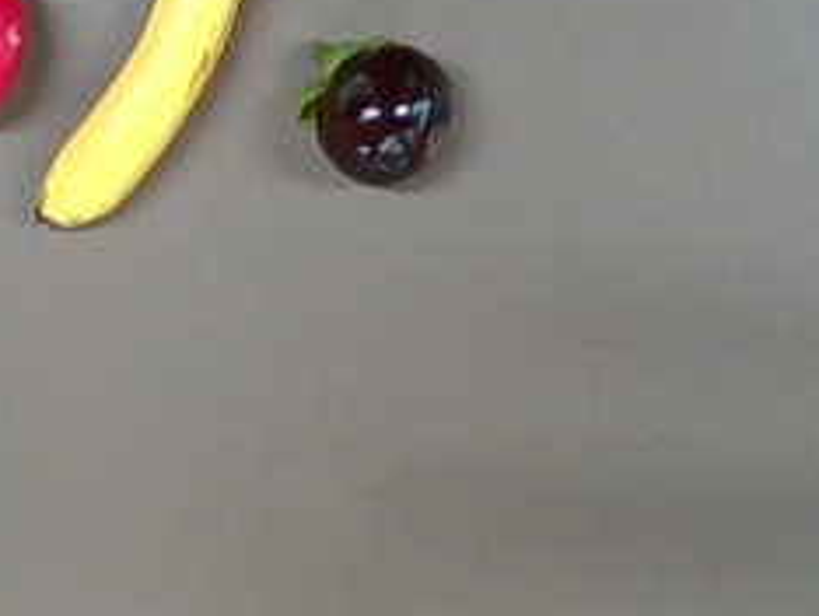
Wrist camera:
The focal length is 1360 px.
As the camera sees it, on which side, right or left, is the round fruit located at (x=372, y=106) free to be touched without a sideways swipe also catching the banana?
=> Right.
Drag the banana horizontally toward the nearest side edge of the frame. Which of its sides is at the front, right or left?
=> Left.
